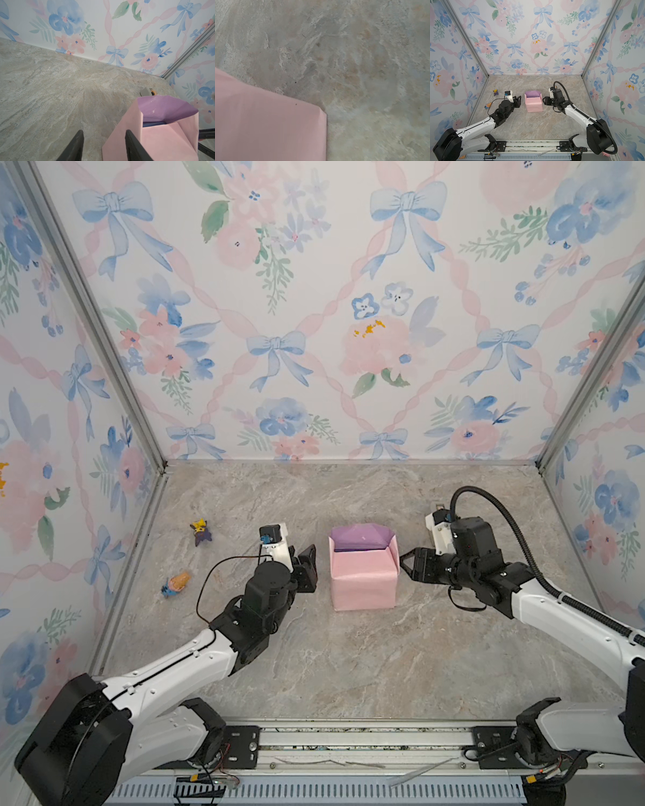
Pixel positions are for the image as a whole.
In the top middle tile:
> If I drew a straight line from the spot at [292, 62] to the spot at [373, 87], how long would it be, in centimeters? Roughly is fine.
That's roughly 10 cm.
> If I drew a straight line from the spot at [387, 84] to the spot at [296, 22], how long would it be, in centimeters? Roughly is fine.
That's roughly 14 cm.
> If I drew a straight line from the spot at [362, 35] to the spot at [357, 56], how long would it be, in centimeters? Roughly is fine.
That's roughly 2 cm.
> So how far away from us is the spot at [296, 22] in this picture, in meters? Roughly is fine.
I'd estimate 0.26 m.
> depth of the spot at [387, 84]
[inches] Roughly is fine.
8 in or so.
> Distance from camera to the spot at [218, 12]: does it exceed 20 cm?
yes
